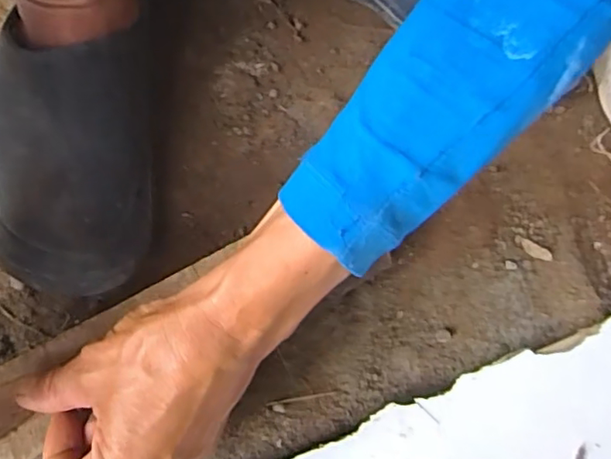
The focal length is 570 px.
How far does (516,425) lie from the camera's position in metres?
0.34

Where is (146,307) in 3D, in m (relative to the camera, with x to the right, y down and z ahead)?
(-0.076, 0.037, 0.266)

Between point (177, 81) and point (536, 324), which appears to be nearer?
point (536, 324)

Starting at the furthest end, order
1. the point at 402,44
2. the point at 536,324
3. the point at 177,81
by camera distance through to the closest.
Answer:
the point at 177,81 → the point at 536,324 → the point at 402,44

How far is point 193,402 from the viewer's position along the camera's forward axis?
24.8 centimetres

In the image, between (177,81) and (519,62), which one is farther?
(177,81)

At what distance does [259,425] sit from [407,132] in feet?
0.67

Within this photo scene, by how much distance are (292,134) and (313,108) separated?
27 millimetres

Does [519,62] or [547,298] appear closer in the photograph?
[519,62]

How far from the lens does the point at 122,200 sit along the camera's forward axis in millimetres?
345

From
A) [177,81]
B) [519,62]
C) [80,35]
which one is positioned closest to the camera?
[519,62]

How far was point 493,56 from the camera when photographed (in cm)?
22.2

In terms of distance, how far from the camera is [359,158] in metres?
0.24

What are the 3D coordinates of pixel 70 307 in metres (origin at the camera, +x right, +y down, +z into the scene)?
(-0.151, 0.050, 0.357)

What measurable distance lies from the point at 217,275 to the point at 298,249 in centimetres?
3.8

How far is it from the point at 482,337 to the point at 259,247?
18.9 cm

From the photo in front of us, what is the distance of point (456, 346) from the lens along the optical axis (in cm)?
37.1

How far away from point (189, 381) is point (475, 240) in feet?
0.74

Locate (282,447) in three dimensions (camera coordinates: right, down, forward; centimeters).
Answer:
(-1.5, 12.8, 34.2)

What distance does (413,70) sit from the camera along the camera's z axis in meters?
0.23

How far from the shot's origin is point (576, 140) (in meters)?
0.44

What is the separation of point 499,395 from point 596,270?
11.7cm

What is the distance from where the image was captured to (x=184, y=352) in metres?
0.25
